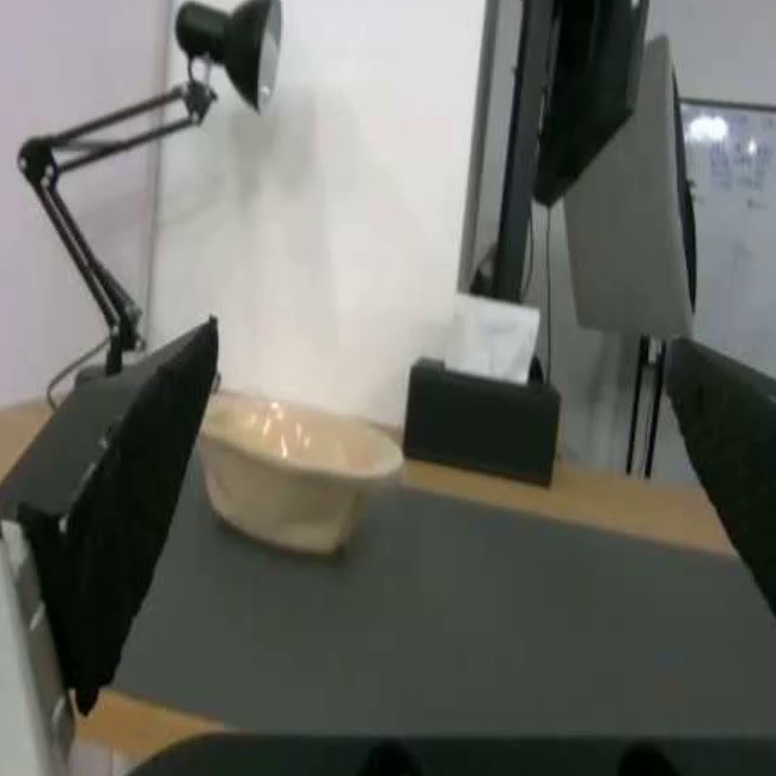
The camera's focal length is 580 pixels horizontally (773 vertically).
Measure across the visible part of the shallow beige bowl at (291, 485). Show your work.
True size ≈ 13.0 cm
Opposite edges: (276, 547), (311, 408)
Size in the image = sqrt((311 - 276)^2 + (547 - 408)^2) = 143 px
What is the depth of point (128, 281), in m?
0.99
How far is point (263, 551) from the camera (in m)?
0.47
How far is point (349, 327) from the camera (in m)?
0.97
